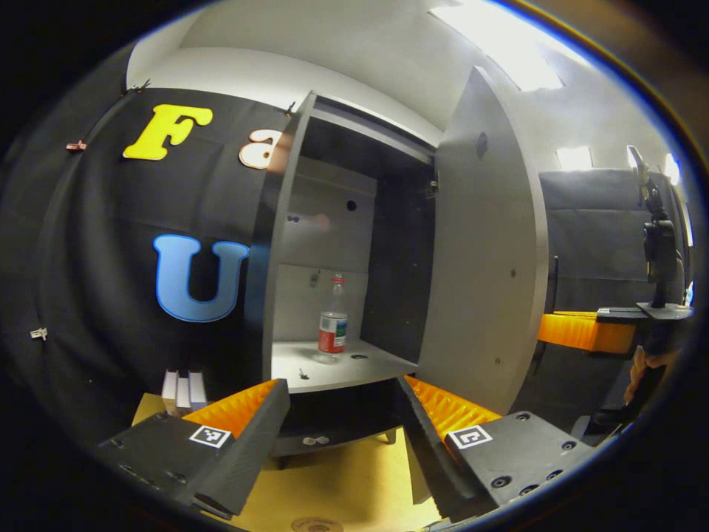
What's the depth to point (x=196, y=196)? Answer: 62.1 cm
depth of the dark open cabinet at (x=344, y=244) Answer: 71.4 cm
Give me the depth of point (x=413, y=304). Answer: 56.9 cm
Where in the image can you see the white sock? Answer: can't see any white sock
